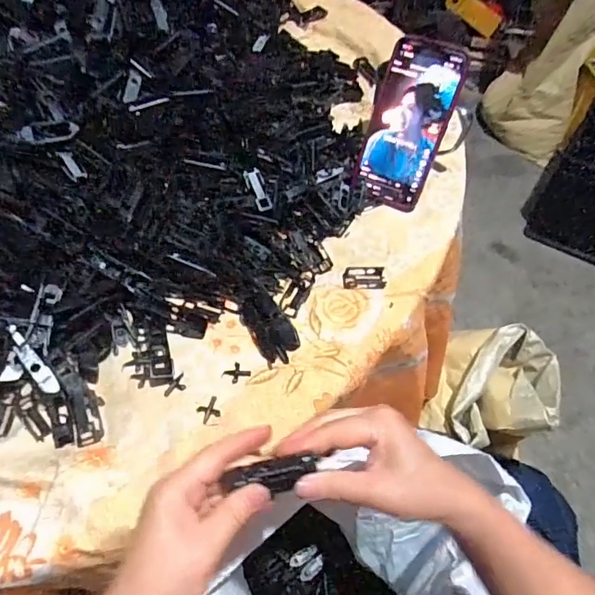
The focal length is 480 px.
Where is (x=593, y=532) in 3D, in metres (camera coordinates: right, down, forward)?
(0.631, 0.502, 1.020)

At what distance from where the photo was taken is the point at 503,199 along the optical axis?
52.36 inches

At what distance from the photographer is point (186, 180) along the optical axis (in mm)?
438

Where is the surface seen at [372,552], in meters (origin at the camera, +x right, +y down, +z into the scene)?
(0.102, 0.347, 0.651)

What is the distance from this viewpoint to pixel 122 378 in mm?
397

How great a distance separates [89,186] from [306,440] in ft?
0.97

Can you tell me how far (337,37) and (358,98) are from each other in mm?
141

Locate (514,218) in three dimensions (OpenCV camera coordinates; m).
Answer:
(0.602, -0.220, 1.330)

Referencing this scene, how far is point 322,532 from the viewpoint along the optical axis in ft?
2.73

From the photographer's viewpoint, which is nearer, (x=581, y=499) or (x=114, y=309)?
(x=114, y=309)

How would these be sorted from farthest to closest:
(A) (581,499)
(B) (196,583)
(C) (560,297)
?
(C) (560,297)
(A) (581,499)
(B) (196,583)

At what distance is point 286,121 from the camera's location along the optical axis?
508mm

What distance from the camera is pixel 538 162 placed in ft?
4.62

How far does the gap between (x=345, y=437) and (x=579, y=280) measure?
3.834 feet

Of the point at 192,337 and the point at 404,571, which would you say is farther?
the point at 404,571

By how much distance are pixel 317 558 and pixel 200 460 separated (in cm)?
63.3

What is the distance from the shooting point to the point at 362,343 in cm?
42.0

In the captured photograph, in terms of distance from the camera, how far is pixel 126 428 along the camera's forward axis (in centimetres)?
37.1

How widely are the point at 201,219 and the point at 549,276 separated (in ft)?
3.63

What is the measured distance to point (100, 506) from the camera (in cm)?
33.5

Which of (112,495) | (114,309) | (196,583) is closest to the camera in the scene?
(196,583)

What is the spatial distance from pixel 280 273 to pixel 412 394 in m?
0.22

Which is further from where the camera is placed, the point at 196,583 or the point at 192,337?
the point at 192,337
